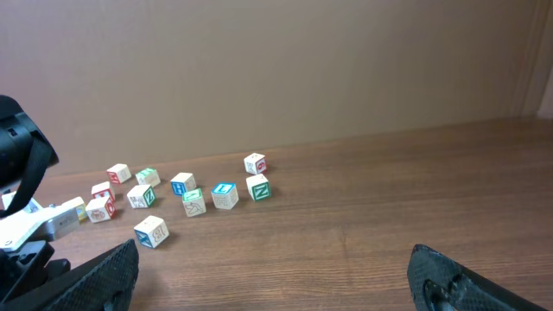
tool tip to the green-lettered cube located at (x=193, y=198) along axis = 30 centimeters
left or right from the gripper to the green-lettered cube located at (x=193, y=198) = left
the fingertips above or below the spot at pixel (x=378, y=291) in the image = above
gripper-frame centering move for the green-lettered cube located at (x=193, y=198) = left by 13 centimeters and down by 17 centimeters
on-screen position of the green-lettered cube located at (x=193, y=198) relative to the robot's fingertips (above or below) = above
